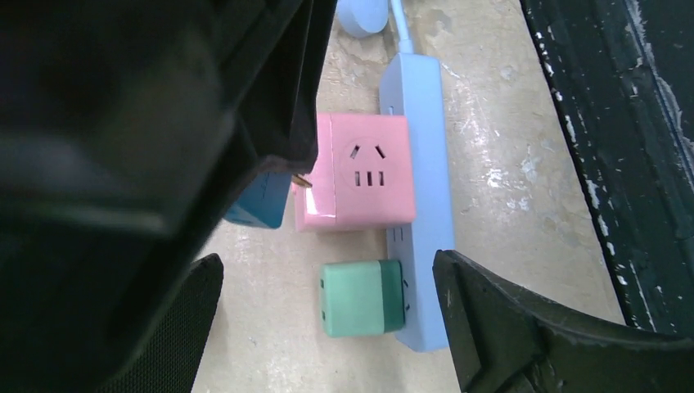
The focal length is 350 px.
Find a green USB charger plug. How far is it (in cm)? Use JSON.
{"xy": [362, 309], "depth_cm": 19.7}
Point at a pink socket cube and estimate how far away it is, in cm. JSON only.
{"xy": [360, 196], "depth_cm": 18.1}
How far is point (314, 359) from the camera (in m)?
0.233
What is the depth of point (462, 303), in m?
0.114
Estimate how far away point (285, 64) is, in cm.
8.2
